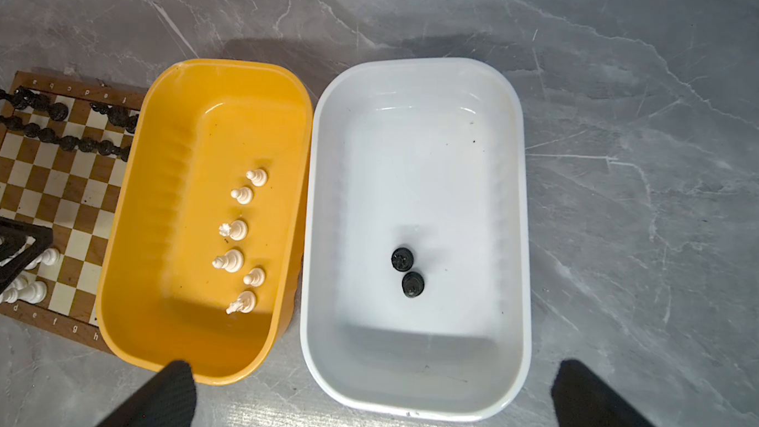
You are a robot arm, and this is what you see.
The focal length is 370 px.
<question>Looking at the image, is the yellow plastic tub at column 225, row 118 situated on the gripper's left or right?</question>
<answer>Left.</answer>
<question>find the forward offset of the yellow plastic tub at column 225, row 118 from the fingertips along the tool axis
Give it in centimetres.</question>
<answer>31.1 cm.</answer>
